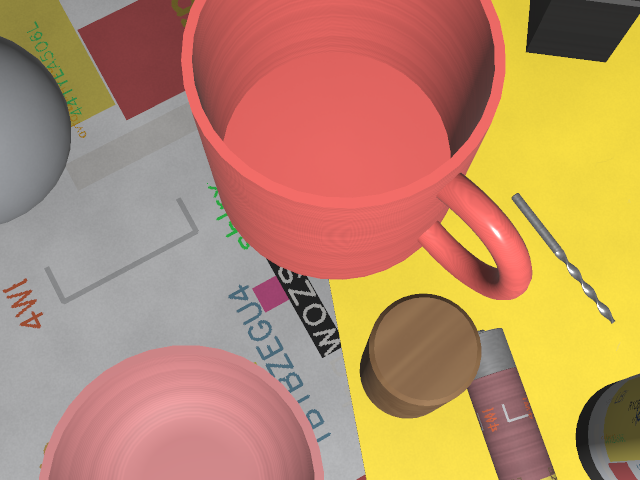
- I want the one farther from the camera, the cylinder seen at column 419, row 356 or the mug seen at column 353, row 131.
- The mug sits farther back.
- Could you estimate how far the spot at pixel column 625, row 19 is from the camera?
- 31.6 cm, roughly.
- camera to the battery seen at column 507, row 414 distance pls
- Its depth is about 29.6 cm.
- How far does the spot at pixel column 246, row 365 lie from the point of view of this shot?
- It's roughly 29.3 cm from the lens.
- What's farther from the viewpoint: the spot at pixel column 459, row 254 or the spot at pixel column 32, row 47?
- The spot at pixel column 32, row 47 is more distant.
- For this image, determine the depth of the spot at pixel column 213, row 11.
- Close to 26.8 cm.
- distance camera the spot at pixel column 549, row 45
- 34.1 cm.
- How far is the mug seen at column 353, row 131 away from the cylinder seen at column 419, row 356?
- Roughly 10.6 cm in a straight line.
